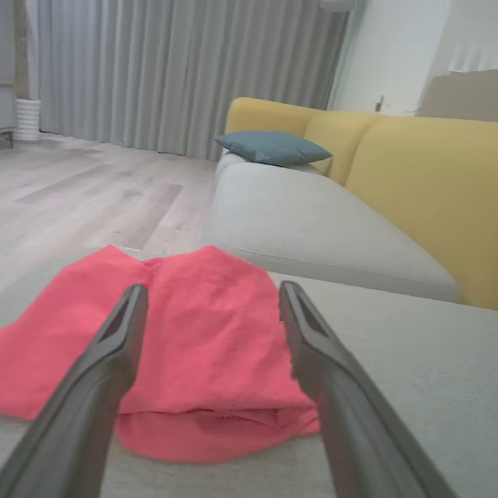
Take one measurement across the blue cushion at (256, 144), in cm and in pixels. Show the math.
Physical size ≈ 63.9 cm
Endpoints: (216, 139), (330, 156)
Apparent size = √((330 - 216)² + (156 - 139)²) = 115 px
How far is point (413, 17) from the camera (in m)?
1.844
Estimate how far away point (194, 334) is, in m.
0.238
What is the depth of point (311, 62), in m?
3.271
